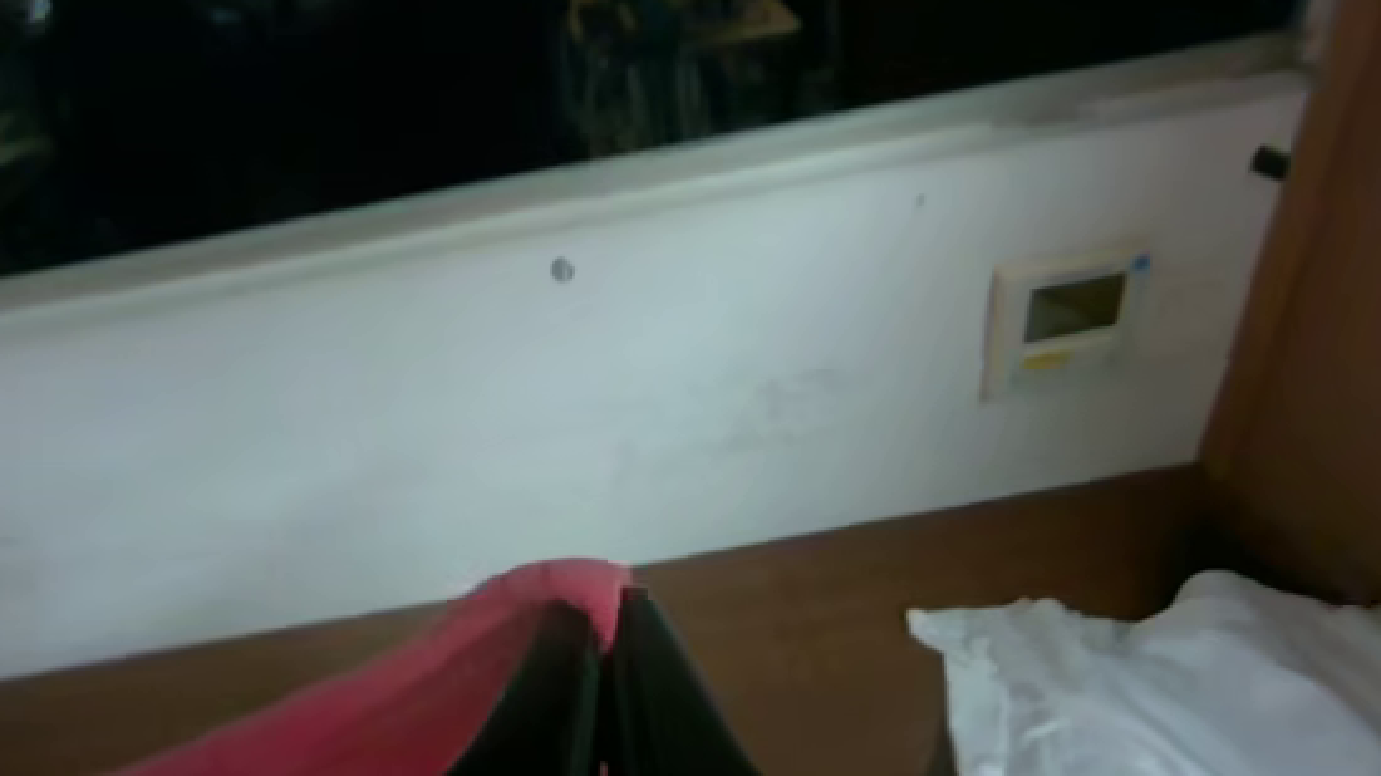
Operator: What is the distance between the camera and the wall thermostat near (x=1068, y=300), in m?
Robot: approximately 0.670 m
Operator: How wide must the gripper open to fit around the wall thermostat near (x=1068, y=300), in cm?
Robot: approximately 13.4 cm
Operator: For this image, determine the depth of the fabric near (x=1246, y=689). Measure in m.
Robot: approximately 0.559 m
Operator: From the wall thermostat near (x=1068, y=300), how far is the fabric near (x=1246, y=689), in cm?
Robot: approximately 30.1 cm
